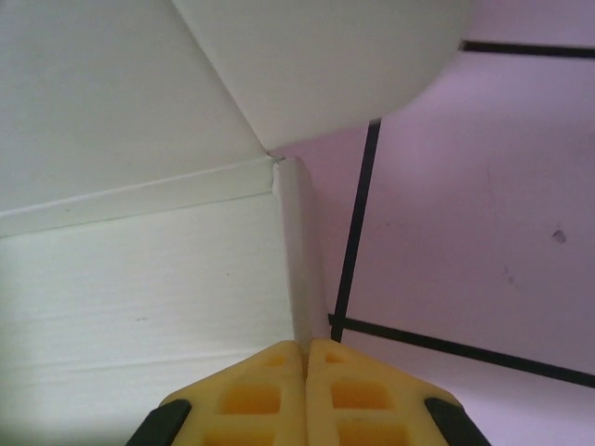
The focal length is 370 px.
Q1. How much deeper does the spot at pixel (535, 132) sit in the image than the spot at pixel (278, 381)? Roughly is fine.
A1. about 2 inches

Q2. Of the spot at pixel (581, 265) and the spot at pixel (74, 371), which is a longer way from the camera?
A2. the spot at pixel (74, 371)

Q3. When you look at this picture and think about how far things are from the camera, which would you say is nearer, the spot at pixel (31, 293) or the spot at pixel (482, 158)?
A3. the spot at pixel (482, 158)

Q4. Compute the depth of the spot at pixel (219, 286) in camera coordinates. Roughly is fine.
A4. about 5 inches

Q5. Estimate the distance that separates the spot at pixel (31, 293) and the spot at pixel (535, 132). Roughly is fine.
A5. about 8 inches

